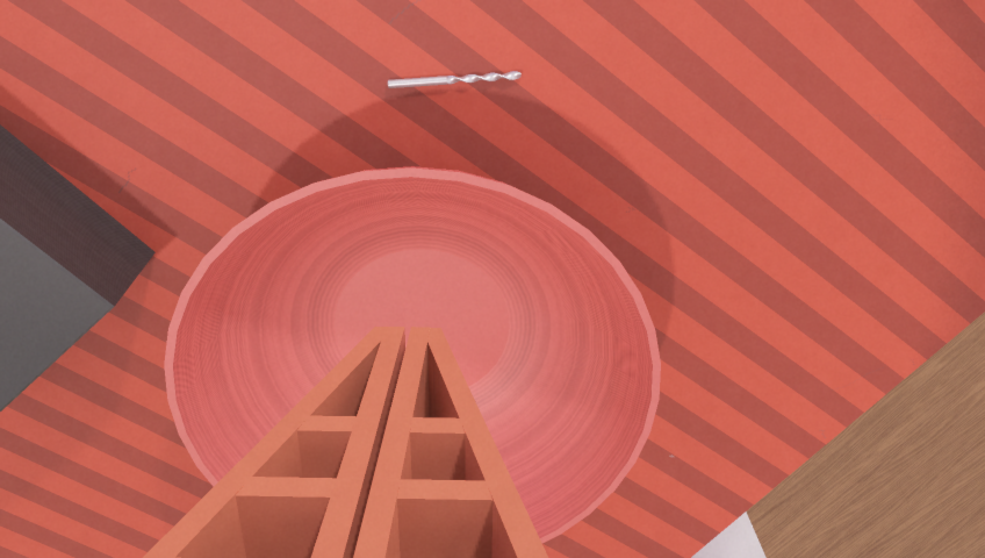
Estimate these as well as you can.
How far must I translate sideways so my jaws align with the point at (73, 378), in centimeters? I'd say 17.3 cm to the left.
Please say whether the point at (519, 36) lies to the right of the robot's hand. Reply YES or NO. YES
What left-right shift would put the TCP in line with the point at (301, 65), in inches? Around 2.3 in to the left.
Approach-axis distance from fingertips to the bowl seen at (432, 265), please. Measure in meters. About 0.190 m.
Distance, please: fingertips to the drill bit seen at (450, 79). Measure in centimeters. I'd put it at 19.1 cm.
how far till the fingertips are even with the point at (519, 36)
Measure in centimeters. Estimated 19.4 cm.
